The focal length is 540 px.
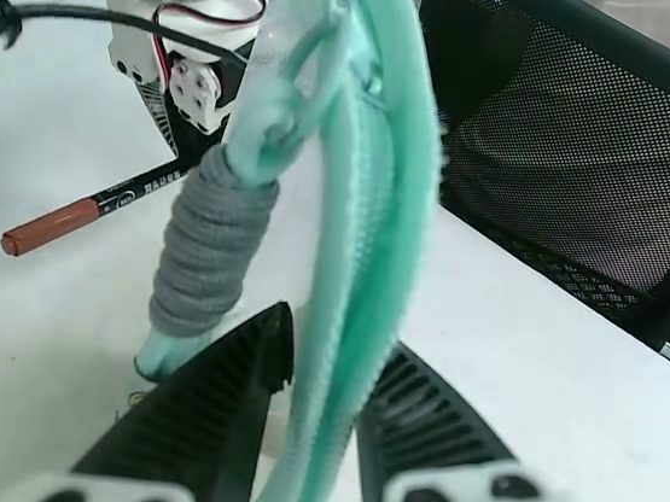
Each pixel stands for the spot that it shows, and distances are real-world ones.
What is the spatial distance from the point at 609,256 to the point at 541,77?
236 mm

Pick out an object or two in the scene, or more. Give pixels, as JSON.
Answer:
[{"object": "pouch", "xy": [367, 182]}]

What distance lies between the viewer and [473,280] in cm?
35.3

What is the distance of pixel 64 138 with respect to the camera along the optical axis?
0.313 m

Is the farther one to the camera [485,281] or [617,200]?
[617,200]

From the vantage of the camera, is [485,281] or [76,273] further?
[485,281]

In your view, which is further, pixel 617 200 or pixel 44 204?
pixel 617 200

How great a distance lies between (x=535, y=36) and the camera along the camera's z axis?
1.904ft

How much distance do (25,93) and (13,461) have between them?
22.2 centimetres

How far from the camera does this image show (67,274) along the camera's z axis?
25.8cm

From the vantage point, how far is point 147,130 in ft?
1.116

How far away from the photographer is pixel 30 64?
13.56 inches

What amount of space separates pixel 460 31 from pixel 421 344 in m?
0.448

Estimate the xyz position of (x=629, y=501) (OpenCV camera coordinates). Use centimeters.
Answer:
(15.3, 13.0, 28.4)

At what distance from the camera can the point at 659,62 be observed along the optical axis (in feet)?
1.733

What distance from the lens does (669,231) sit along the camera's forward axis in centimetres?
61.5

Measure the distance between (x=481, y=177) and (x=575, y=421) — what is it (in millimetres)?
436

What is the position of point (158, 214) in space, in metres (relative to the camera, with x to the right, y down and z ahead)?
(-0.097, -0.020, 0.299)
